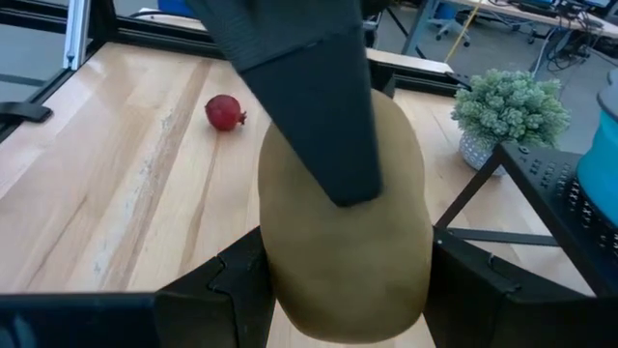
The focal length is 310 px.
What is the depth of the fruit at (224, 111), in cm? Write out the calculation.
Real size: about 4.9 cm
Edge pixels: (216, 95), (232, 128)
Apparent size = sqrt((232 - 216)^2 + (128 - 95)^2) = 37 px
Depth = focal length * real size / apparent size = 310 * 4.9 / 37 = 41.1 cm
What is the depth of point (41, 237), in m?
0.282
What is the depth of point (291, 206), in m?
0.076
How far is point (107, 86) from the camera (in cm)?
46.3
